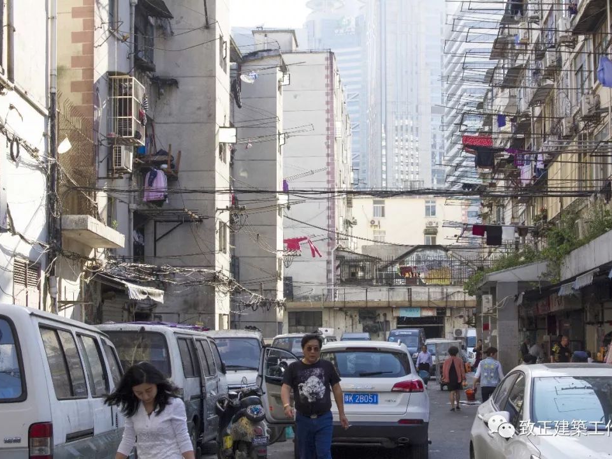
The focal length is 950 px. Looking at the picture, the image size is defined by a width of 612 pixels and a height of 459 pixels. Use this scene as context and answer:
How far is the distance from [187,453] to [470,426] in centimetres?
1307

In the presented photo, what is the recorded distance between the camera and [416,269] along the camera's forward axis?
7540 centimetres

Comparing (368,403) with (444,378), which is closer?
(368,403)

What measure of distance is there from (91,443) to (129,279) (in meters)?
21.1

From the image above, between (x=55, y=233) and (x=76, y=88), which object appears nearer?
(x=55, y=233)

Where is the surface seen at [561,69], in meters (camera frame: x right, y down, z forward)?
(9.21, -5.77, 34.14)

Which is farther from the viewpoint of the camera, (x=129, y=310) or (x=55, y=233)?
(x=129, y=310)

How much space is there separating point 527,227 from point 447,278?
117 feet

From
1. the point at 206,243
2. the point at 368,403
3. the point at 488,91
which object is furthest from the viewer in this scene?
the point at 488,91

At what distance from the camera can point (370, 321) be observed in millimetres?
69573

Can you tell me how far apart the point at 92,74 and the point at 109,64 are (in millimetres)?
1947

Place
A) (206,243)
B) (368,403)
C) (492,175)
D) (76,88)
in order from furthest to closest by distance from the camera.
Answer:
1. (492,175)
2. (206,243)
3. (76,88)
4. (368,403)

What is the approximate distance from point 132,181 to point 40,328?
2555 cm

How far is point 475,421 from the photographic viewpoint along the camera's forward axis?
381 inches

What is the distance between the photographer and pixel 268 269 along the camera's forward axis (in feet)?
171

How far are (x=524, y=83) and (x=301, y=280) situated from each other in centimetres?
3282

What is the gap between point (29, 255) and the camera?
776 inches

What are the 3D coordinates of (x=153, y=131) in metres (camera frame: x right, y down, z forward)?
(-5.91, -3.79, 36.95)

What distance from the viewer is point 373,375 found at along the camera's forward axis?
1286 centimetres

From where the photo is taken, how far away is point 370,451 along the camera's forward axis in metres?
14.4

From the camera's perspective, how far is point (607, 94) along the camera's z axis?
25.5 metres

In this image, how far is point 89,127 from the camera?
24632mm

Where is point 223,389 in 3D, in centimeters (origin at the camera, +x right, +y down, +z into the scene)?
(-125, 242, 1445)
